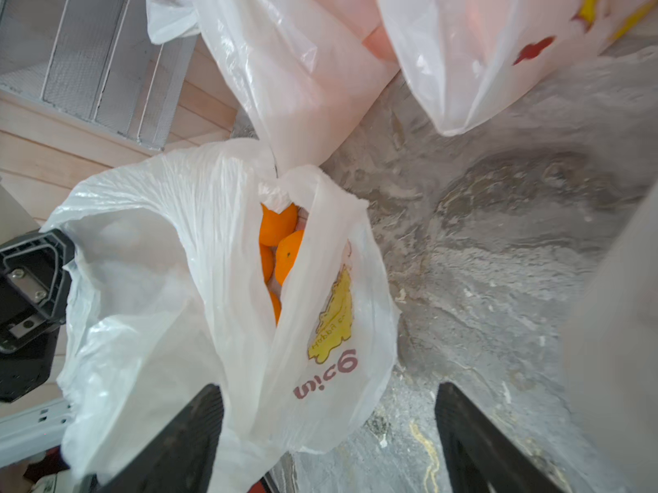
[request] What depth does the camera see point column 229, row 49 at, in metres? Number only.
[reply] 0.259
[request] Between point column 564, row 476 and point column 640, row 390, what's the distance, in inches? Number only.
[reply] 2.5
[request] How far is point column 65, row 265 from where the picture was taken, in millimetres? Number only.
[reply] 198
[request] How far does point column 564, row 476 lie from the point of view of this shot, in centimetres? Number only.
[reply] 16.5
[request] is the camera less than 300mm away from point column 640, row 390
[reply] yep
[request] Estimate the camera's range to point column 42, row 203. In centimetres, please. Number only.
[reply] 56.9
